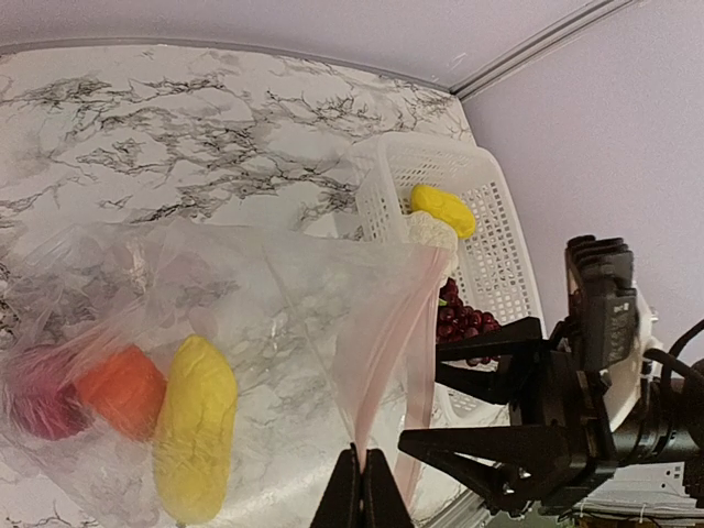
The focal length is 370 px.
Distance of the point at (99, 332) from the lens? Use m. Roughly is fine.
Close to 0.26 m.

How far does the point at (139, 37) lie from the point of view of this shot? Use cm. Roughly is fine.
Looks like 34 cm.

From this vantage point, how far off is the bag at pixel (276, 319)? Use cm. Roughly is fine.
The depth is 38 cm.

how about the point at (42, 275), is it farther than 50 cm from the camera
No.

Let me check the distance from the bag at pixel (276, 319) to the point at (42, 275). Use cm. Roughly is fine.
About 24 cm apart.

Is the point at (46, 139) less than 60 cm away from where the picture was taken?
Yes.

